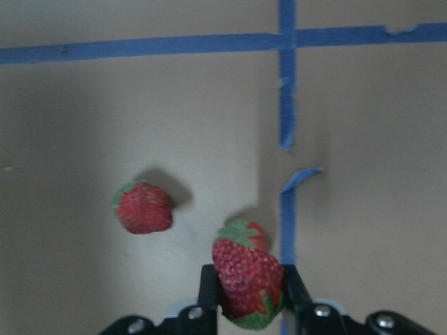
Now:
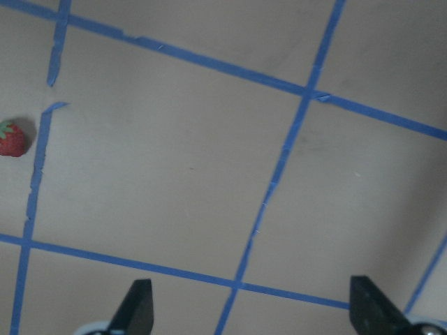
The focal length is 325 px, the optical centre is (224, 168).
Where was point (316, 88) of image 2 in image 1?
out of view
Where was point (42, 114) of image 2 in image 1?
[282, 193]
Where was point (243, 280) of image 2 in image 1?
out of view
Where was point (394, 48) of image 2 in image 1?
out of view
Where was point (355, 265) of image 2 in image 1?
out of view
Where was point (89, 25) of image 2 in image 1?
[331, 36]
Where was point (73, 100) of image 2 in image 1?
[324, 160]
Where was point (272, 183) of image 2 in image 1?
out of view
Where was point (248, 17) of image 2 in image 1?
out of view
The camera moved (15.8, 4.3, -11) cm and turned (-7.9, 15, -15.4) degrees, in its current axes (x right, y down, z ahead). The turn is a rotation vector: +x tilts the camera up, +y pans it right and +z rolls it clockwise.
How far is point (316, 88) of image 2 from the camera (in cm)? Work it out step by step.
In image 1: out of view, so can't triangulate
Depth by eye ≈ 33.3 cm
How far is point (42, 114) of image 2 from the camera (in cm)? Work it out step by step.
In image 1: (282, 193)
Lens distortion: small
Corrected for the turn = (282, 193) rotated by (7.9, -15, 15.4) degrees = (194, 151)
Shift in x = 194 − 42 = 152 px
Pixels from centre = 194 − 224 = -30 px
Depth = (focal length × move right − pixels from centre × move ahead) / shift = (325 × 15.8 − (-30) × (-11)) / 152 = (5135 − 330) / 152 = 4805 / 152 = 31.6 cm
